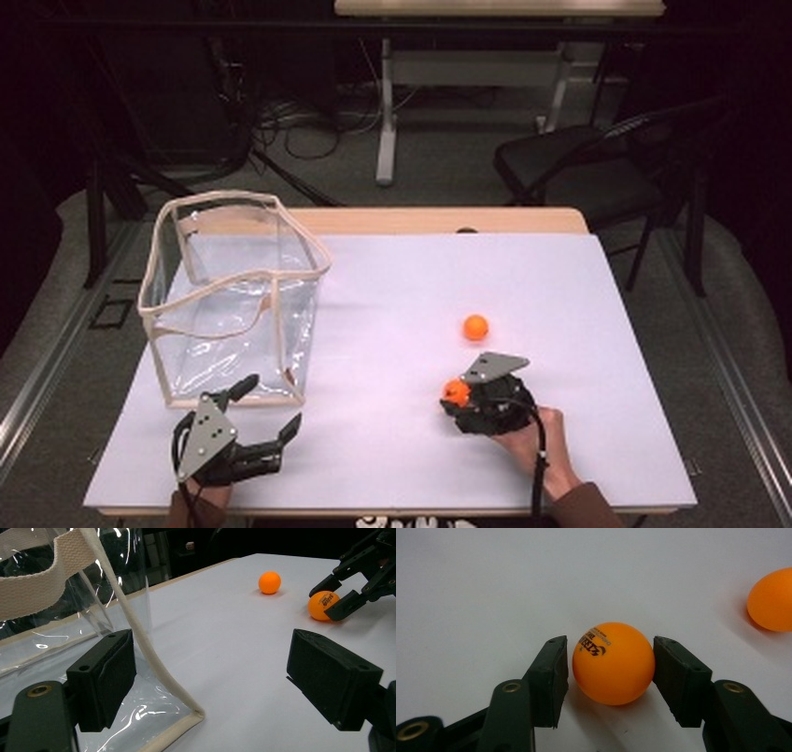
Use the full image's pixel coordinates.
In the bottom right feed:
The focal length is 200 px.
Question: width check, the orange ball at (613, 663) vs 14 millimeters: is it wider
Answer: yes

